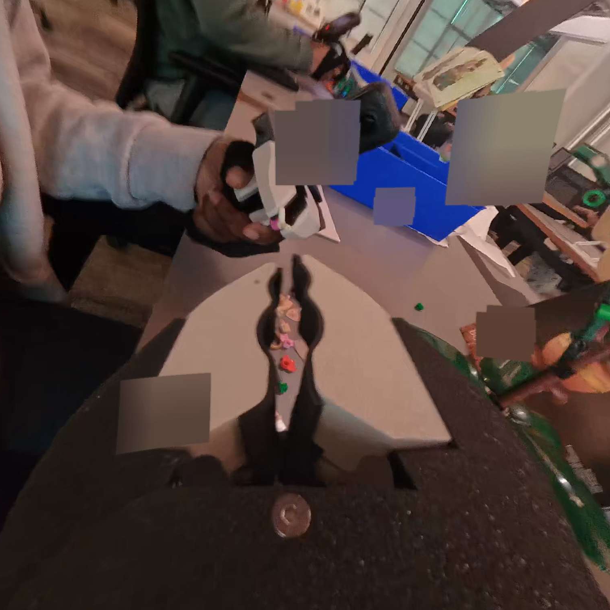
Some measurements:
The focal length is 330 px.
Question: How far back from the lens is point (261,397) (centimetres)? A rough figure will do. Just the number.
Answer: 7

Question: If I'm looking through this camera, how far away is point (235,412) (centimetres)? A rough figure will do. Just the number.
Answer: 7

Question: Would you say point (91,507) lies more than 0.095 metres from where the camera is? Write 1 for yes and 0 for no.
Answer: 0

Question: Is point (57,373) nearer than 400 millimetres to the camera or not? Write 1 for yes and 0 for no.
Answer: 1

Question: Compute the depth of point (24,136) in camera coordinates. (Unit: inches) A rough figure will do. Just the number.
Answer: 9

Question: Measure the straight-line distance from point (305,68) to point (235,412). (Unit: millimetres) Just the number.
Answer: 1094

